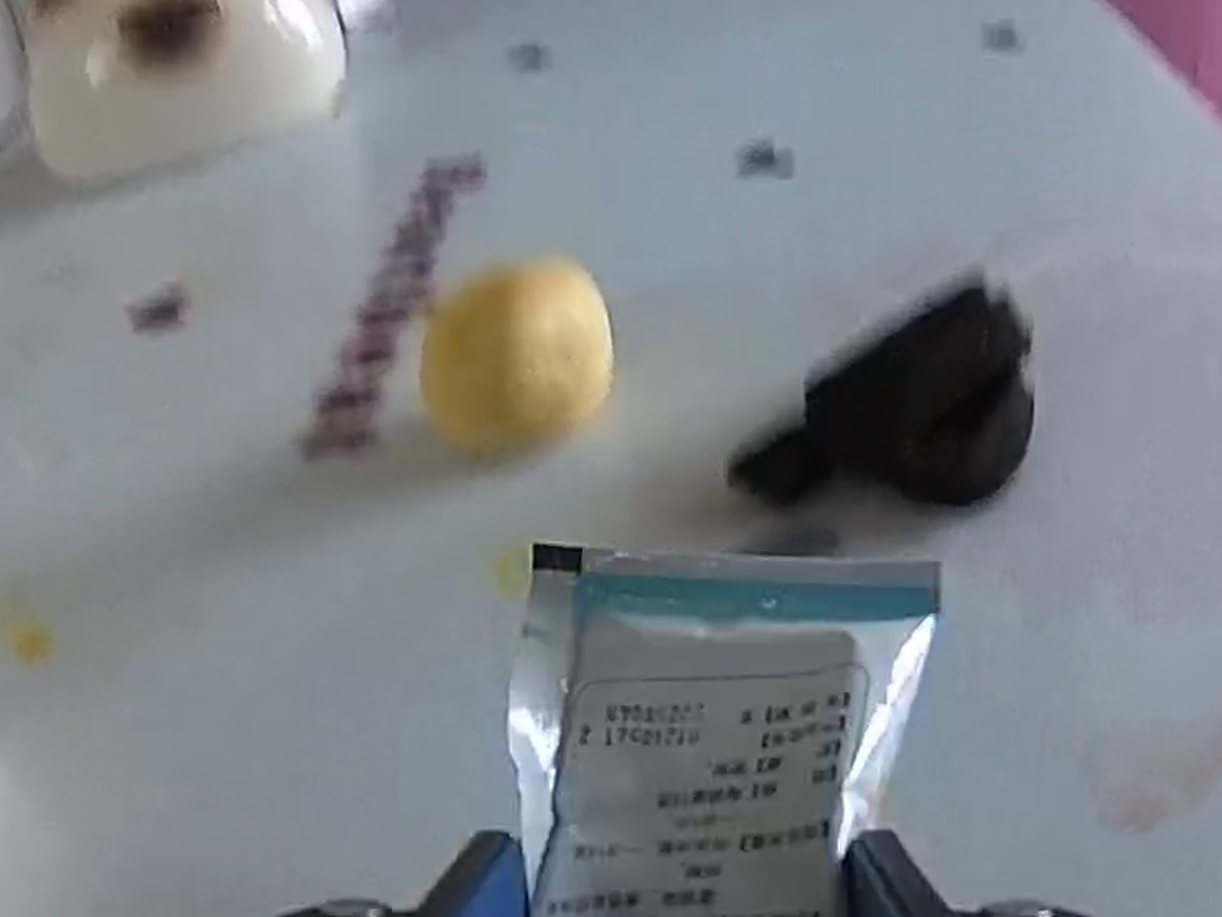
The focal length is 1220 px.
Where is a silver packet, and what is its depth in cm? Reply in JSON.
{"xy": [711, 816], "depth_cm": 14.5}
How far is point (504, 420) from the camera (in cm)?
32.8
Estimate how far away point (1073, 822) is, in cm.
23.2
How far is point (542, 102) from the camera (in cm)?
57.2
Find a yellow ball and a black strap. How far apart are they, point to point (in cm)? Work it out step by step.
Yellow ball: at (517, 356), depth ≈ 32.0 cm
Black strap: at (916, 414), depth ≈ 30.4 cm
Offset across the image ≈ 10.4 cm
Depth offset = 32.0 − 30.4 = 1.6 cm
Total distance = √(offset across the image² + depth offset²) = √(10.4² + 1.6²) = 10.5 cm
